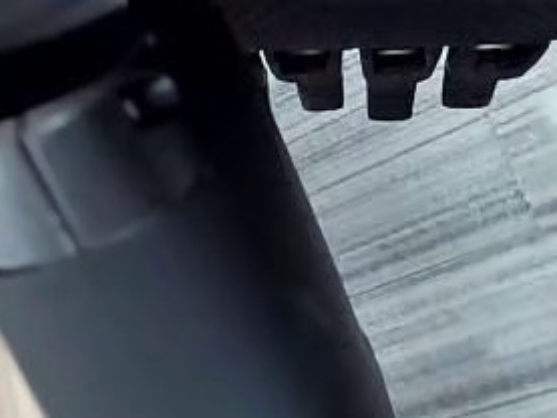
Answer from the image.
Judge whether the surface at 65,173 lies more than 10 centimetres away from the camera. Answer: no
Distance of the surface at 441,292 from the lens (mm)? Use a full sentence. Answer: Looking through the camera, the surface at 441,292 is about 597 millimetres away.
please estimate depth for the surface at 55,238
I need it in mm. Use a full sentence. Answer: The distance between the lens and the surface at 55,238 is 50 millimetres.
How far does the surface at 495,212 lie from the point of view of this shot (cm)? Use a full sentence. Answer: The distance from the camera to the surface at 495,212 is 58.2 centimetres.
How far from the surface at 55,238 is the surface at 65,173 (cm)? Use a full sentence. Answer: The estimated distance from the surface at 55,238 to the surface at 65,173 is 0.6 centimetres.
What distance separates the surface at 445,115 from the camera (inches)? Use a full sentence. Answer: The z-distance from the camera to the surface at 445,115 is 23.9 inches.
